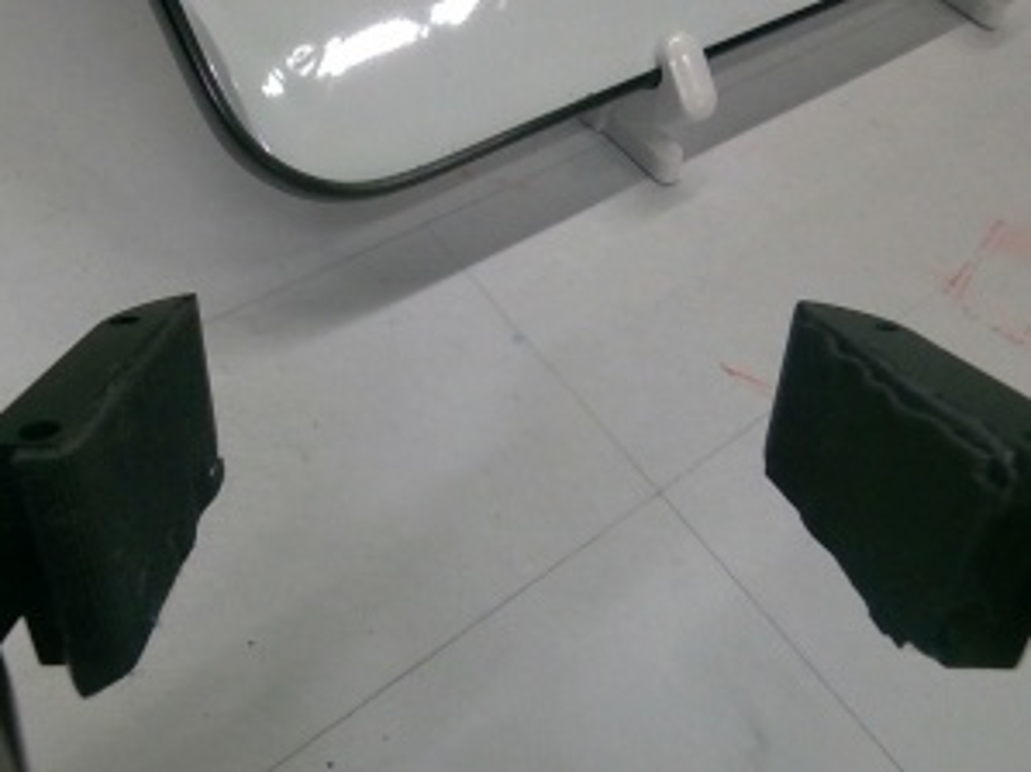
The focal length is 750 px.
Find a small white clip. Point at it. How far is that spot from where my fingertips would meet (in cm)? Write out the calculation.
Where the fingertips would meet: pixel (481, 381), depth ~ 10.8 cm
Small white clip: pixel (643, 118), depth ~ 20.7 cm
Ahead = object depth - fingertip depth = 20.7 - 10.8 = 9.9 cm
Right of the fingertips ~ 4.9 cm
Down from the fingertips ~ -7.7 cm
Straight-line distance = sqrt(ahead**2 + right**2 + down**2) = sqrt(9.9**2 + 4.9**2 + (-7.7)**2) = 13.5 cm
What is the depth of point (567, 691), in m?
0.14
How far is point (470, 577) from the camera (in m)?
0.15
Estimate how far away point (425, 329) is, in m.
0.18
